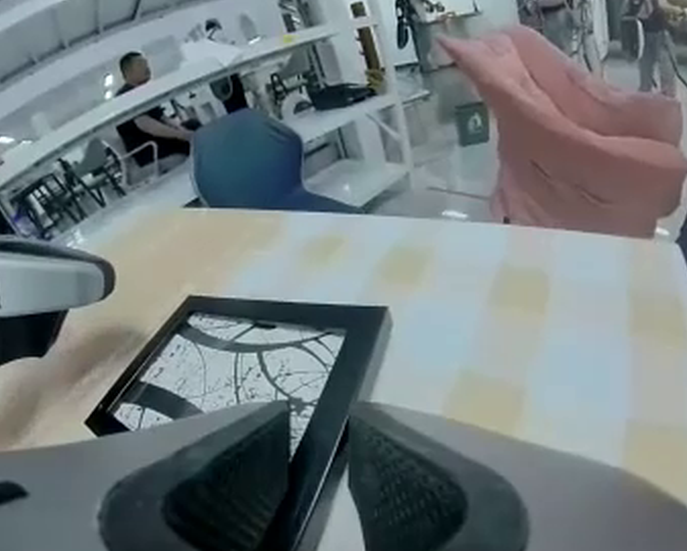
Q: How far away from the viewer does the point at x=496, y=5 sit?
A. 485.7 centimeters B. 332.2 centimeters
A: B
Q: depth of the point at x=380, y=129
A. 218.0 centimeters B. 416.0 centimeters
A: A
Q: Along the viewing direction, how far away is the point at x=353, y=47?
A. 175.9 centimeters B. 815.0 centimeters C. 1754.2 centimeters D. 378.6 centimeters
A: A
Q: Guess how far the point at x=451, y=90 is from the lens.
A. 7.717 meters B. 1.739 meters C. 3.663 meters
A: C
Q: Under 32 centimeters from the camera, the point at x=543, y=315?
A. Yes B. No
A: A
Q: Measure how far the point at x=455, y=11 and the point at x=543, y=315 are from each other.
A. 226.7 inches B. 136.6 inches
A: A
